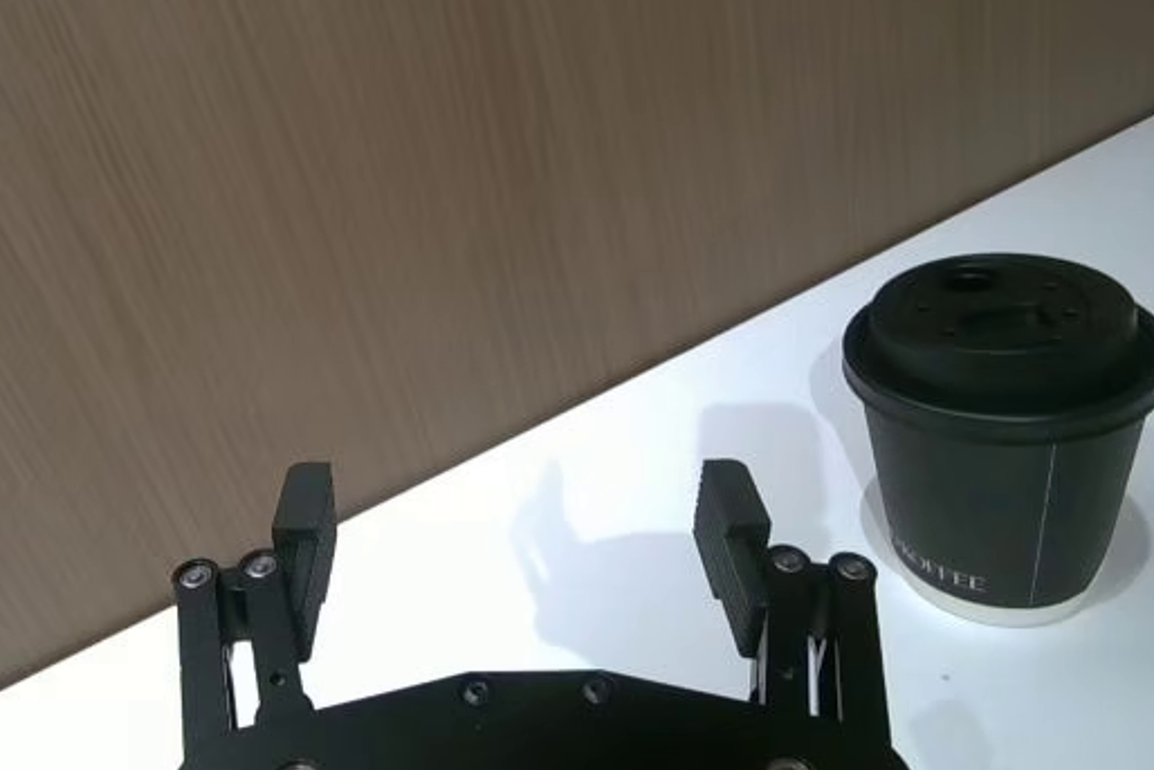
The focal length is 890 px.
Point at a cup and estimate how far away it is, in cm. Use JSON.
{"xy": [1009, 373], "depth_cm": 24.5}
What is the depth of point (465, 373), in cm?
44.2
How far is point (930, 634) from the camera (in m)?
0.295
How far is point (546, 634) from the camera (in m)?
0.339
